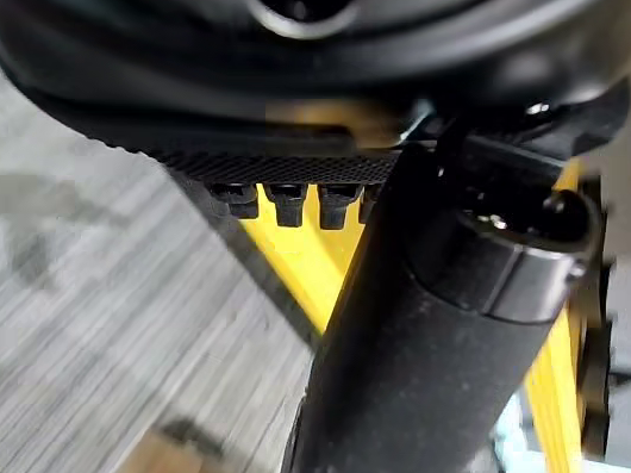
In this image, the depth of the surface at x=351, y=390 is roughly 8 centimetres.
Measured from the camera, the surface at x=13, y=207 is 51 centimetres away.
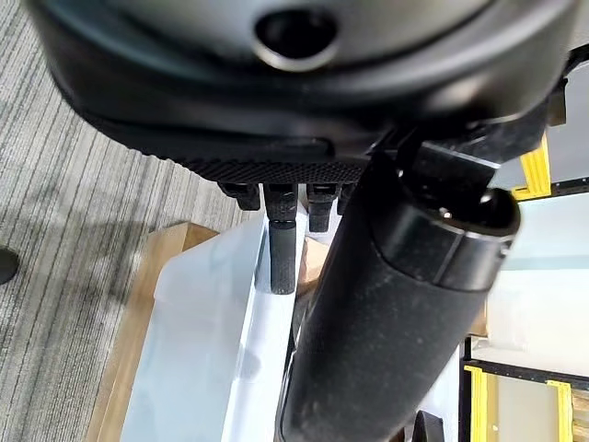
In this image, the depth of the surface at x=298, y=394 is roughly 9 centimetres.
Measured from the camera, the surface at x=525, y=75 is 5 centimetres away.
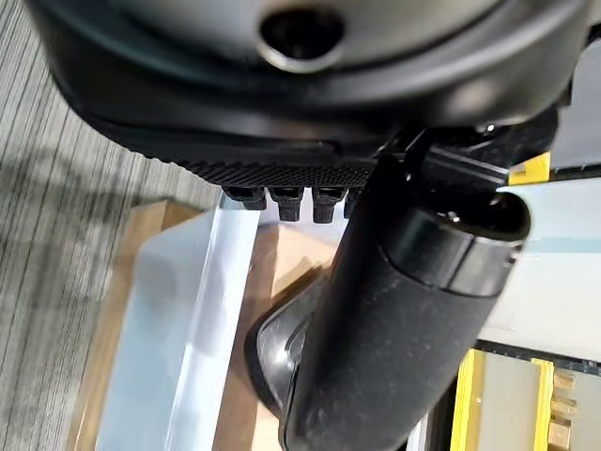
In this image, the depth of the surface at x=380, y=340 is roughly 7 centimetres.
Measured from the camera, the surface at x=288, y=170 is 9 centimetres away.
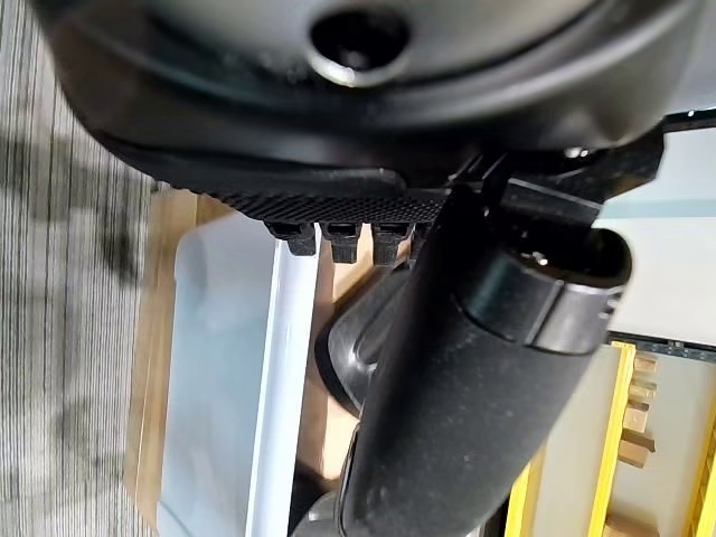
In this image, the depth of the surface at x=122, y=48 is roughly 4 centimetres.
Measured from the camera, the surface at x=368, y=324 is 35 centimetres away.
